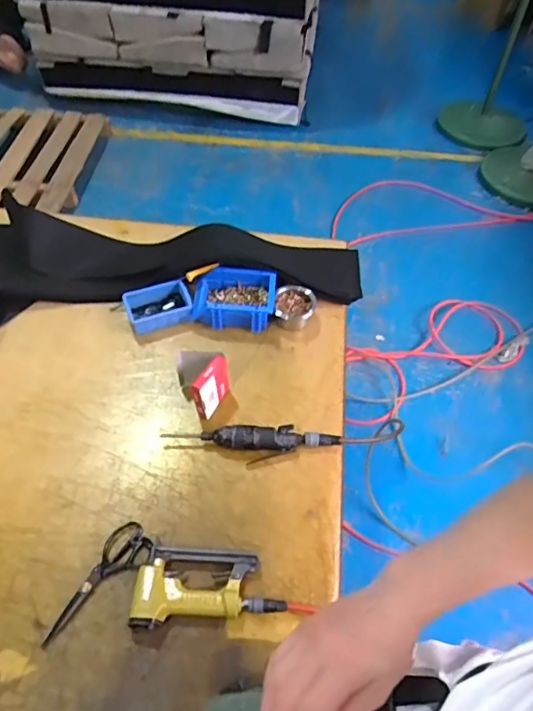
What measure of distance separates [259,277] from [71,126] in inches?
66.09

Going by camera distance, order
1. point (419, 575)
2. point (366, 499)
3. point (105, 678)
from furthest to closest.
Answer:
point (366, 499), point (105, 678), point (419, 575)

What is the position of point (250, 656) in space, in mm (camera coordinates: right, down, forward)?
(-25, 474, 816)

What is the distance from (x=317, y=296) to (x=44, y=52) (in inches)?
82.78

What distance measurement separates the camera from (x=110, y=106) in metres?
2.59

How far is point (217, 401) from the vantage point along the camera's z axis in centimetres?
103.8

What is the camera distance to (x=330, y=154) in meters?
2.49

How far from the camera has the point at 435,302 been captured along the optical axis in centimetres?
195.2

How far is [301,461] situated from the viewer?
1.00 metres

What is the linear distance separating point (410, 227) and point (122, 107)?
152.6 cm

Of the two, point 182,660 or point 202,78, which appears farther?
point 202,78

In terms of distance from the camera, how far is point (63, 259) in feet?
4.05

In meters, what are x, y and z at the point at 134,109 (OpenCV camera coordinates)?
(-0.654, -1.213, 2.558)

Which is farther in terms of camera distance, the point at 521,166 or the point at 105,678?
the point at 521,166

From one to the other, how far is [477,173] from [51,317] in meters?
2.11

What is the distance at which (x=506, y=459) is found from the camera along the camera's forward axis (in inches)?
60.11

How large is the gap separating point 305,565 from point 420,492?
71.8cm

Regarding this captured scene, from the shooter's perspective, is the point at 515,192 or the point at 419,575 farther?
the point at 515,192

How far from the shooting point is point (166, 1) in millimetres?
2178

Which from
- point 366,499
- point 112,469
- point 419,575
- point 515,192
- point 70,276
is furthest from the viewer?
point 515,192

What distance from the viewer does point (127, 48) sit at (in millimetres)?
2318

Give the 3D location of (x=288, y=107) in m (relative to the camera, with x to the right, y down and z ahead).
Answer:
(0.105, -1.170, 2.445)

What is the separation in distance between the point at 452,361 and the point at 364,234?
26.63 inches
